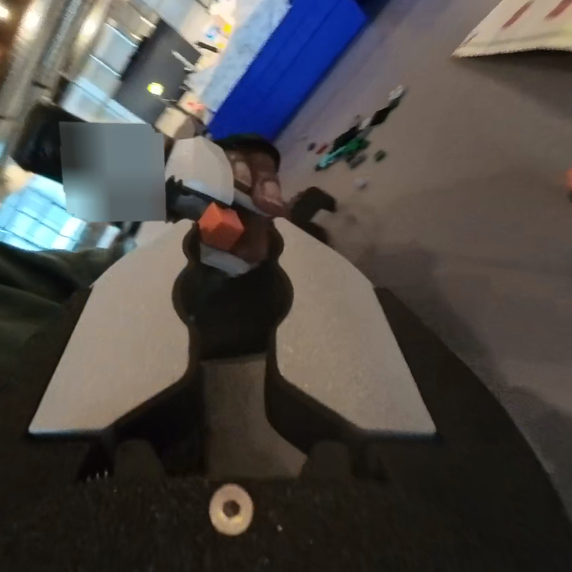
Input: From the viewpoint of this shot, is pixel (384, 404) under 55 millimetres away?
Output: No
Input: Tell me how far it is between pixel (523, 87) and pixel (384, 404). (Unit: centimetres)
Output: A string stretched from pixel (523, 87) to pixel (384, 404) would measure 24.9 centimetres.
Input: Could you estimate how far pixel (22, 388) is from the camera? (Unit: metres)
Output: The estimated depth of pixel (22, 388) from the camera is 0.065 metres.
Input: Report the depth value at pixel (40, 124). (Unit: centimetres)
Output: In this image, the depth of pixel (40, 124) is roughly 19.4 centimetres.
